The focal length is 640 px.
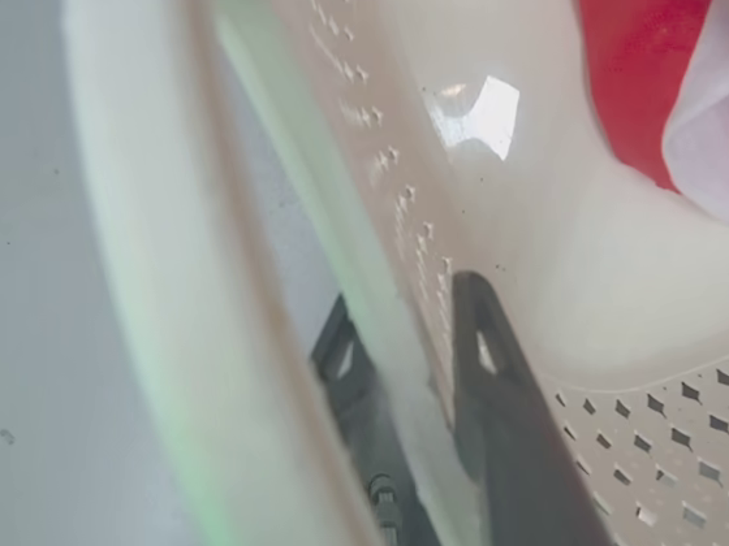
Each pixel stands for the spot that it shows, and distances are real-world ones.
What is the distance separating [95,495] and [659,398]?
0.470 m

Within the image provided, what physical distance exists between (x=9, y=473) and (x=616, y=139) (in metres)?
0.540

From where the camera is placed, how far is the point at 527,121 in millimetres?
237

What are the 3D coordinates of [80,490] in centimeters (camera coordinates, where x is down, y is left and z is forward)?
(17.8, 23.0, 54.9)

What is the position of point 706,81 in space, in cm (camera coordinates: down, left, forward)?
(-6.2, -10.9, 19.2)

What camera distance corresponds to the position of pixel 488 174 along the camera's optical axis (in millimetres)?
242

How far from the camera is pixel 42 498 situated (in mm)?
549

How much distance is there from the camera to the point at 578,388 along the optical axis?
0.851 feet

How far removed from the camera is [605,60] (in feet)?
0.698

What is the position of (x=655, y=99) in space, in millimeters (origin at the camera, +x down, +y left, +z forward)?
(-59, -99, 205)

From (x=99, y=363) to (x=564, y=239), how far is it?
1.334 feet

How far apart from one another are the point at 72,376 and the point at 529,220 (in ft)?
1.374

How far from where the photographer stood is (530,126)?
0.238m

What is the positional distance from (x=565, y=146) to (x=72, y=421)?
0.462 m

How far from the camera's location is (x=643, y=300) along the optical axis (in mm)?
251

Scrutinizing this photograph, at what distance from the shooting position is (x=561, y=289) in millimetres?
254

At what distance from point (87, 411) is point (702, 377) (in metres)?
0.462

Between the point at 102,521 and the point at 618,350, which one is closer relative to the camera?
the point at 618,350

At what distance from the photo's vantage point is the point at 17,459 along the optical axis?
21.46 inches

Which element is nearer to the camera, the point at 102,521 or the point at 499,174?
the point at 499,174
